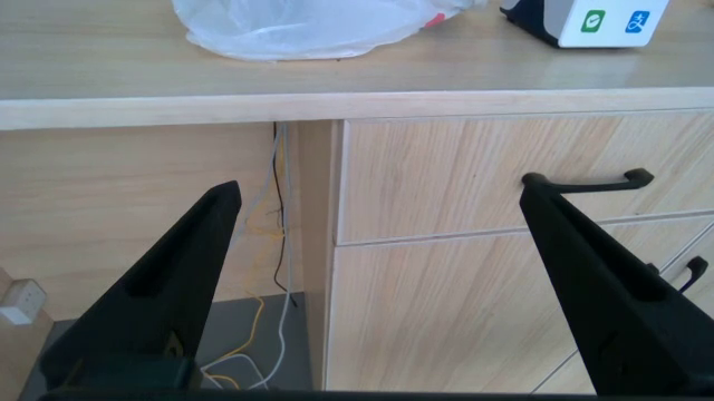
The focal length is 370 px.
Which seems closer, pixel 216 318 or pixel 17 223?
pixel 17 223

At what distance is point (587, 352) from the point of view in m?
0.093

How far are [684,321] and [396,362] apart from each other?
1.786 ft

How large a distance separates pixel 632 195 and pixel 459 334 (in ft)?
0.964

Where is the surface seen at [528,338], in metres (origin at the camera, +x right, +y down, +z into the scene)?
(0.277, 0.212, 0.589)

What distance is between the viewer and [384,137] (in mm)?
280

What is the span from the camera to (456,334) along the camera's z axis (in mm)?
539

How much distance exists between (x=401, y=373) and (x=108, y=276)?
880mm

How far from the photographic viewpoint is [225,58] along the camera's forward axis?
278mm

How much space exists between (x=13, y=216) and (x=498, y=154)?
3.460ft

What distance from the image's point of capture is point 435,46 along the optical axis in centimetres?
31.3

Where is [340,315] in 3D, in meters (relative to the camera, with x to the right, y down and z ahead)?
(-0.022, 0.134, 0.449)

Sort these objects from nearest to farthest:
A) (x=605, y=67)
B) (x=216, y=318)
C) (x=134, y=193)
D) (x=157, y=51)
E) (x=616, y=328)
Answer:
(x=616, y=328)
(x=157, y=51)
(x=605, y=67)
(x=134, y=193)
(x=216, y=318)

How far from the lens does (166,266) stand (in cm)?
8.8

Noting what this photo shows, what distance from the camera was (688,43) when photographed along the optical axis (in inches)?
13.96

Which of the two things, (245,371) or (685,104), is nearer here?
(685,104)

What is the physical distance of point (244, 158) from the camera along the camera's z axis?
821 mm

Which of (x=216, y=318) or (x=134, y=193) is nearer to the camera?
(x=134, y=193)

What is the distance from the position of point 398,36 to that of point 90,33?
0.249 meters

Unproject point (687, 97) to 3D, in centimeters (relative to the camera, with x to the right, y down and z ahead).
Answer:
(27.0, -9.1, 29.6)

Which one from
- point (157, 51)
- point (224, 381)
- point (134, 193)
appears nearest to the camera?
point (157, 51)

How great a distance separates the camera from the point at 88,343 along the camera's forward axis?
0.067 m

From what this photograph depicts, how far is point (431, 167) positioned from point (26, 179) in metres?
0.907
